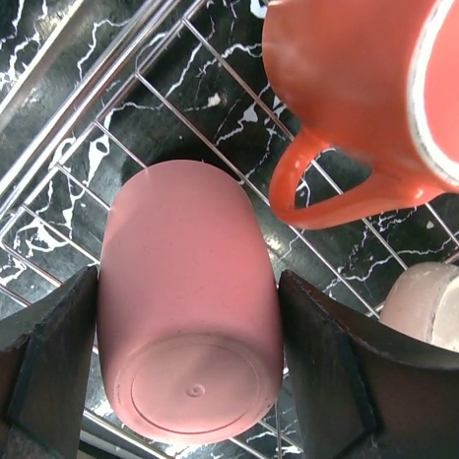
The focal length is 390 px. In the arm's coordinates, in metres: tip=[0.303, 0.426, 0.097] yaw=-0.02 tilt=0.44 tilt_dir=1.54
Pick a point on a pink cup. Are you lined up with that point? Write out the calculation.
Pink cup: pixel (189, 333)
Going straight down, the gripper lands at: (190, 277)
Gap right in the picture: about 0.000 m
Gap up in the picture: about 0.007 m, after correcting for the viewing angle (in raw pixels, the point is below the landing spot)
Picture right, in the arm's axes = (cos(yaw), sin(yaw)) = (cos(-0.02), sin(-0.02)) = (1.000, -0.020)
Picture up, in the arm's axes = (-sin(yaw), cos(yaw)) = (0.020, 1.000)
Move = gap right * picture right + gap up * picture up = 0.000 * (1.000, -0.020) + 0.007 * (0.020, 1.000) = (0.000, 0.007) m
Goal = tip + move = (0.303, 0.426) + (0.000, 0.007) = (0.303, 0.433) m
Length of the move = sqrt(0.000^2 + 0.007^2) = 0.007 m
Lined up (within 0.02 m)? 0.007 < 0.02, so yes
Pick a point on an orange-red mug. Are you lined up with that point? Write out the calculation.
Orange-red mug: pixel (389, 74)
Going straight down, the gripper lands at: (190, 277)
Gap right in the picture: about 0.044 m
Gap up in the picture: about 0.075 m
Picture right, in the arm's axes = (cos(yaw), sin(yaw)) = (cos(-0.02), sin(-0.02)) = (1.000, -0.020)
Picture up, in the arm's axes = (-sin(yaw), cos(yaw)) = (0.020, 1.000)
Move = gap right * picture right + gap up * picture up = 0.044 * (1.000, -0.020) + 0.075 * (0.020, 1.000) = (0.045, 0.074) m
Goal = tip + move = (0.303, 0.426) + (0.045, 0.074) = (0.348, 0.500) m
Length of the move = sqrt(0.045^2 + 0.074^2) = 0.087 m
Lined up (within 0.02 m)? 0.087 >= 0.02, so no
